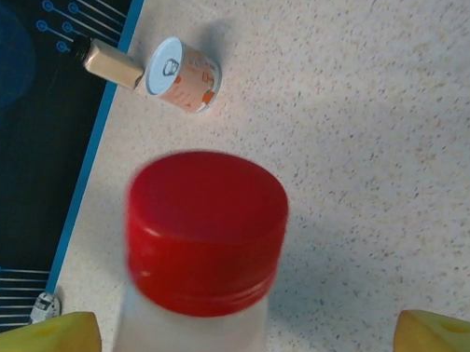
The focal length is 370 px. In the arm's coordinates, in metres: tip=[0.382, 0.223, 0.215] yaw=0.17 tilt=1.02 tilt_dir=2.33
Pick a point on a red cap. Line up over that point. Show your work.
Red cap: pixel (207, 211)
Going straight down, the gripper lands at: (246, 330)
Error right in the image ≈ 0.019 m (as if seen from straight overhead; perspective puts the point's pixel left of the landing spot)
Error up in the image ≈ 0.021 m
Image right, in the arm's axes = (cos(yaw), sin(yaw)) = (cos(0.17), sin(0.17)) = (0.986, 0.169)
Image up, in the arm's axes = (-sin(yaw), cos(yaw)) = (-0.169, 0.986)
Move = error right × image right + error up × image up = 0.019 × (0.986, 0.169) + 0.021 × (-0.169, 0.986) = (0.015, 0.024) m
Goal = tip + move = (0.382, 0.223) + (0.015, 0.024) = (0.397, 0.247) m
Length of the move = √(0.015² + 0.024²) = 0.028 m
Lined up to begin with (within 0.02 m)? 0.028 ≥ 0.02, so no
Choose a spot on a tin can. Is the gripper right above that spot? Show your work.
Tin can: pixel (182, 76)
Going straight down, the gripper lands at: (246, 330)
Error right in the image ≈ -0.221 m
Error up in the image ≈ 0.267 m
Image right, in the arm's axes = (cos(yaw), sin(yaw)) = (cos(0.17), sin(0.17)) = (0.986, 0.169)
Image up, in the arm's axes = (-sin(yaw), cos(yaw)) = (-0.169, 0.986)
Move = error right × image right + error up × image up = -0.221 × (0.986, 0.169) + 0.267 × (-0.169, 0.986) = (-0.263, 0.226) m
Goal = tip + move = (0.382, 0.223) + (-0.263, 0.226) = (0.119, 0.449) m
Length of the move = √((-0.263)² + 0.226²) = 0.347 m
Lined up (within 0.02 m)? 0.347 ≥ 0.02, so no
